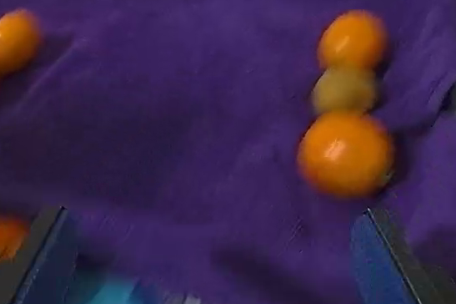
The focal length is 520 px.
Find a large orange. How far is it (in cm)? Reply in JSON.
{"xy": [347, 154], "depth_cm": 18.7}
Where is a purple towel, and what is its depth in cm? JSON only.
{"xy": [170, 100], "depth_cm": 26.1}
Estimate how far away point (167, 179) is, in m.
0.222
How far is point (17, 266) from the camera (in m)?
0.081
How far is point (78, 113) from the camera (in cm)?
26.3
